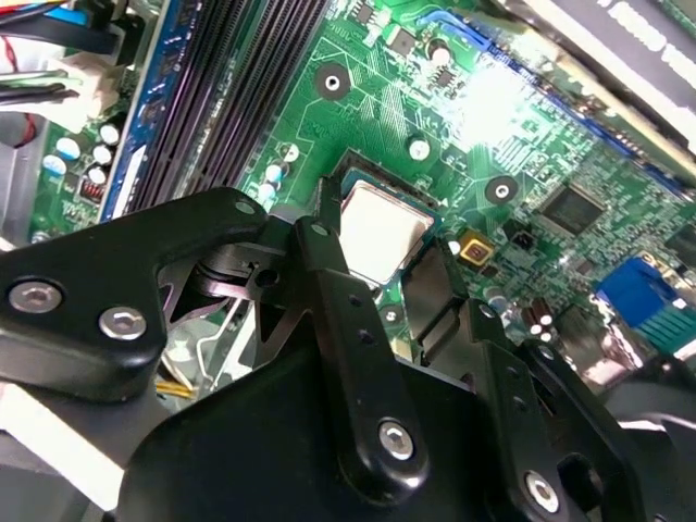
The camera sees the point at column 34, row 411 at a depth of 2 inches.
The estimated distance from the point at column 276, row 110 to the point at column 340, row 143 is 1 inch.
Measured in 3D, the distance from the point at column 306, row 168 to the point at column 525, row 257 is 4 inches.
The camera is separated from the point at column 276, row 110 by 6 inches.
